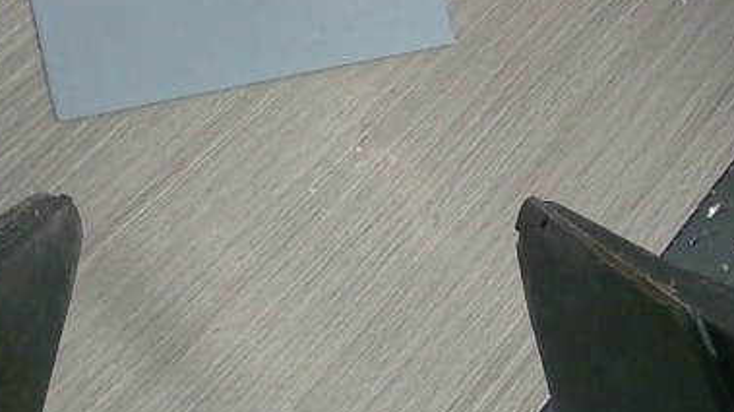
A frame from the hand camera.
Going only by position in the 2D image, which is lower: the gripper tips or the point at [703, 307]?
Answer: the point at [703, 307]
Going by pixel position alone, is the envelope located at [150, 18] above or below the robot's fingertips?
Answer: above
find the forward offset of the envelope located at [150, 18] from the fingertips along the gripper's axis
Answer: 8.0 in
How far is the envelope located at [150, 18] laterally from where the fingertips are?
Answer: 3.0 in left
